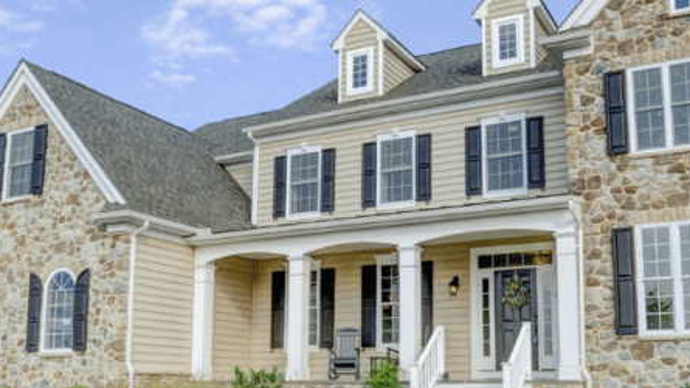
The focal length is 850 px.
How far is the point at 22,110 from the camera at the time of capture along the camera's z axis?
63.1 ft

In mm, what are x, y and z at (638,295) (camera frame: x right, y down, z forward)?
(4463, 1548, 12779)

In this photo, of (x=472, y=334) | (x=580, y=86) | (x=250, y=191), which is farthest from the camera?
(x=250, y=191)

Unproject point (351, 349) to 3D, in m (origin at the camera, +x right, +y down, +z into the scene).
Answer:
(0.14, 3.19, 17.54)

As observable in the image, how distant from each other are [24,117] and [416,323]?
33.2 ft

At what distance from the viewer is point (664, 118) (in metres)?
13.0

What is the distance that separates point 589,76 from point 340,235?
5.48 metres

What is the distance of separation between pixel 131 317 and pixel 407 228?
562cm

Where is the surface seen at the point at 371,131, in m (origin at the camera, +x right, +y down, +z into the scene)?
(0.57, -1.35, 18.27)

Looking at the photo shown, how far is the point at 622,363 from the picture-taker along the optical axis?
12690 millimetres

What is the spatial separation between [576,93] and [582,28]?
1068 millimetres

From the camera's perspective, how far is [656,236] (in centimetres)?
1281

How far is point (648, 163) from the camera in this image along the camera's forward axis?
13.0 metres

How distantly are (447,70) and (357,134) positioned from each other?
2.54m

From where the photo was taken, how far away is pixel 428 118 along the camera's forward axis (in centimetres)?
1749

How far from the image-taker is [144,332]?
16.9 metres

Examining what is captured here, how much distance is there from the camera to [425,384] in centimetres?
1338

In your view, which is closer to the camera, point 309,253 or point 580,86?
point 580,86

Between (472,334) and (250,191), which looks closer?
(472,334)

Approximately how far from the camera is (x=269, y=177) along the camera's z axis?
64.4 feet

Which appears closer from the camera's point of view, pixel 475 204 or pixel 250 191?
pixel 475 204

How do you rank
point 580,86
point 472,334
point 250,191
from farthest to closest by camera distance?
point 250,191, point 472,334, point 580,86

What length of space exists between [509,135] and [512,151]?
322mm
